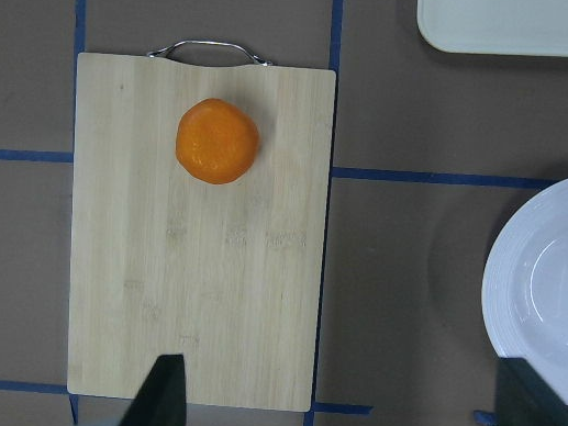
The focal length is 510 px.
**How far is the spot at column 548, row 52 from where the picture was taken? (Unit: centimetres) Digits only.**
46.7

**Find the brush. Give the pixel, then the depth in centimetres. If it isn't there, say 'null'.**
null

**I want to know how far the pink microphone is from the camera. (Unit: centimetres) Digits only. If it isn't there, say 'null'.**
null

